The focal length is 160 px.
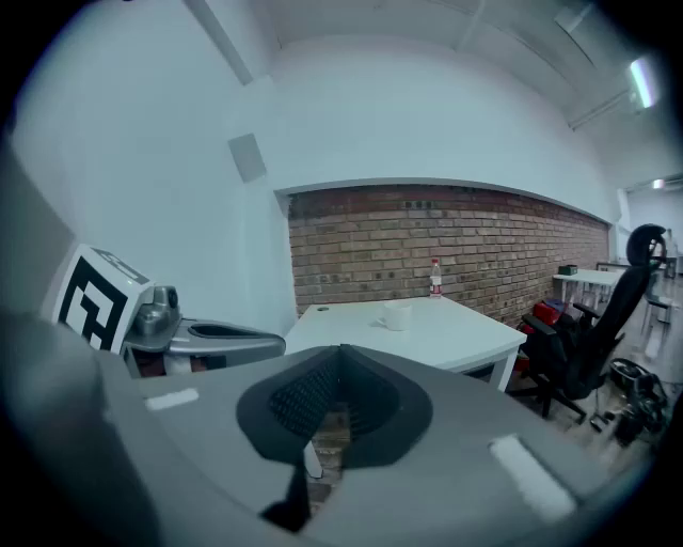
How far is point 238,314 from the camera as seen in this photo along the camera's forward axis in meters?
0.627

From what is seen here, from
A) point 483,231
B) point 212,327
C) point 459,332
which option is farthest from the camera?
point 483,231

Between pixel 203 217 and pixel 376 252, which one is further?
pixel 376 252

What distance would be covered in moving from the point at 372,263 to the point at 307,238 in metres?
0.415

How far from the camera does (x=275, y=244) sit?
81.9 cm

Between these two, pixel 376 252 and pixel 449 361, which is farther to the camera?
pixel 376 252

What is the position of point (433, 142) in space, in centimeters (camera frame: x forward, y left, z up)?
(71.8, -53.7, 74.0)

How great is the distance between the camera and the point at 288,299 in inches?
35.57

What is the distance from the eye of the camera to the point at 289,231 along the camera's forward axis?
0.956 meters

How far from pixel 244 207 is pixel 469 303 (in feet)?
4.825

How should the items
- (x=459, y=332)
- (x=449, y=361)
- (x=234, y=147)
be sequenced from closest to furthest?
(x=449, y=361) → (x=459, y=332) → (x=234, y=147)

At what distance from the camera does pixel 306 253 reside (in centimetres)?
95.7

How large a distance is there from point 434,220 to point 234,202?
111.2 centimetres

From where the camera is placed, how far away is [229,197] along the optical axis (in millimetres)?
629

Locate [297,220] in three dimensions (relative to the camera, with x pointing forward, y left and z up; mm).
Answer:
(948, 270, 303)

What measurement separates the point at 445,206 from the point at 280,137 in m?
1.078

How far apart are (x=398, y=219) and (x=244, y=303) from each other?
3.083 feet

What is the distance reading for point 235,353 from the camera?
4.11 inches

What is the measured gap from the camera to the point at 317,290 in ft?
3.171

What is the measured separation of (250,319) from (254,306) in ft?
0.246

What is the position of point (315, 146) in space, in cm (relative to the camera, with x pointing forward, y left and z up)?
(76.1, 14.3, 68.0)

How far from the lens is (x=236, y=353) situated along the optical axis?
0.105 m

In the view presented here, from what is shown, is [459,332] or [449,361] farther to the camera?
[459,332]
